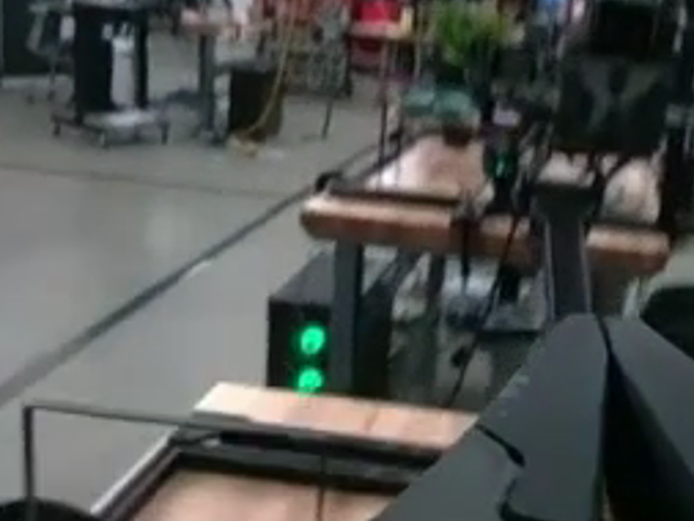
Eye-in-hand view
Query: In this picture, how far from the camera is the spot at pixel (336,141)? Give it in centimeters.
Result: Roughly 619 centimeters.
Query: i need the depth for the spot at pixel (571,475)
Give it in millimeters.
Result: Roughly 66 millimeters from the viewpoint.
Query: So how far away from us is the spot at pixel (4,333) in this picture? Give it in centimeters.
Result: I'd estimate 350 centimeters.
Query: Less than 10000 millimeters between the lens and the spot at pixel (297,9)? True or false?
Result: true
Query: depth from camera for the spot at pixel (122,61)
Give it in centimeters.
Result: About 606 centimeters from the camera.
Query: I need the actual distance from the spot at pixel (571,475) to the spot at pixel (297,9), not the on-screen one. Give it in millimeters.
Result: It's about 5589 millimeters.
